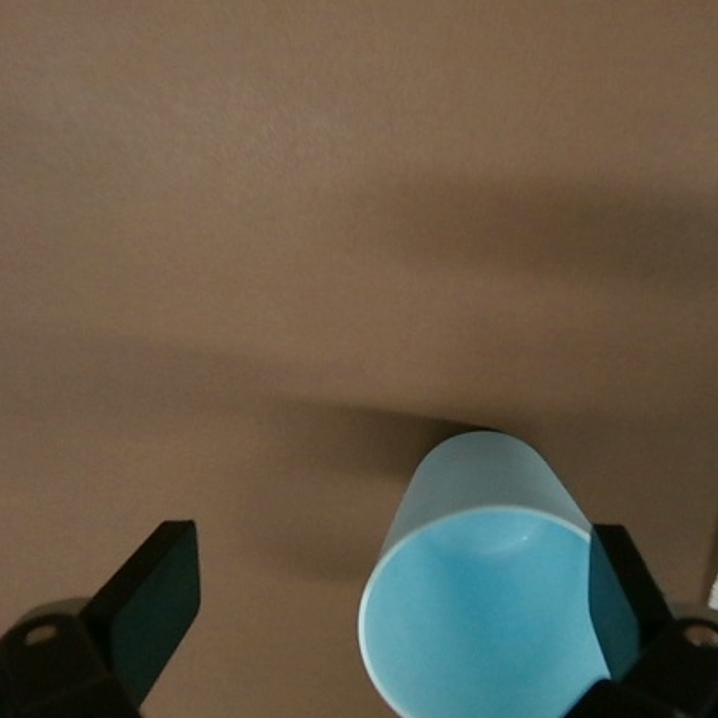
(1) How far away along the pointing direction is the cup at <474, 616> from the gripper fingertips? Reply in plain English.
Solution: The fingertips would come level with the cup at <474, 616> after a forward move of 71 millimetres.
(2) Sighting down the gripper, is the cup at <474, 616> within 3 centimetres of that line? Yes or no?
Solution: no
